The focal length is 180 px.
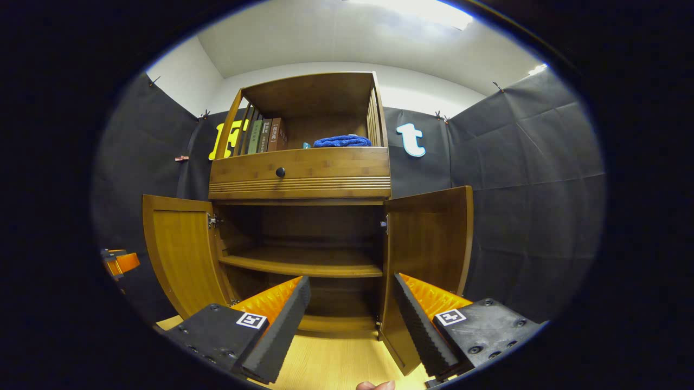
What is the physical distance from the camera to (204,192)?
24.01 inches

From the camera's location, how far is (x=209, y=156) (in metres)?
0.62

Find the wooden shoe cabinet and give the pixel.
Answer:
[298,187]

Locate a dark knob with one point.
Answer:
[280, 172]

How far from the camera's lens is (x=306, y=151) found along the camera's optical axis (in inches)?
11.80

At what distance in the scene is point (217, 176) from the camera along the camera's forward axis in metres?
0.29

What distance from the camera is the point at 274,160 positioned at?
29.9 cm

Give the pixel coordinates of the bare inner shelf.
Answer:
[303,265]

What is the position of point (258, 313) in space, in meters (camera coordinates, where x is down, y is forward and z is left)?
(0.074, 0.068, 0.051)

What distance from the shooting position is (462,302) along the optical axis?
0.220ft

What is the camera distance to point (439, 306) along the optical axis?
70 mm

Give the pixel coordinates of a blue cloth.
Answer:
(341, 142)

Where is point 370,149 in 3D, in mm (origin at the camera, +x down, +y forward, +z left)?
(-102, 302, -39)

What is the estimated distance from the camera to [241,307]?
0.07 m
